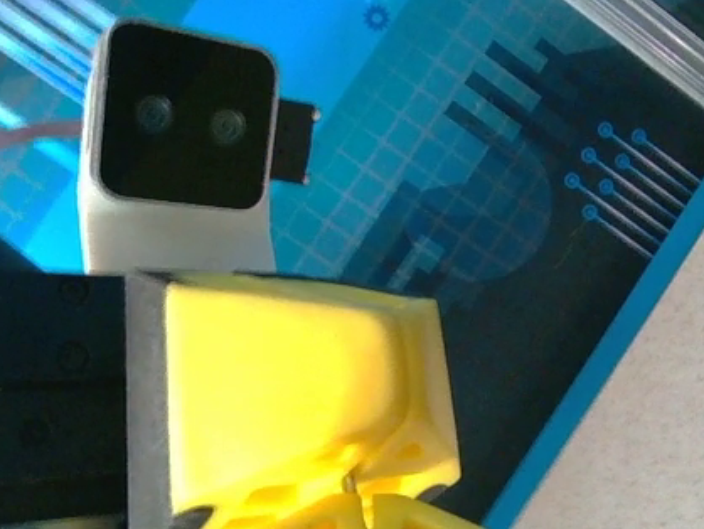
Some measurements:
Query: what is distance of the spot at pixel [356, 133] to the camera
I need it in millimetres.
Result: around 754 millimetres
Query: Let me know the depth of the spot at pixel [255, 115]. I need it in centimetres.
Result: around 16.9 centimetres
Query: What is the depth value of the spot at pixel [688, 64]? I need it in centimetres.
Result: around 77.5 centimetres
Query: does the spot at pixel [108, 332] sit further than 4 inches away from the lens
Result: yes
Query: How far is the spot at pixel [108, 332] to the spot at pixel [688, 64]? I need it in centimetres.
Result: around 81.4 centimetres
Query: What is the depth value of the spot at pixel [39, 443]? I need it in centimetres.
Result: around 13.7 centimetres
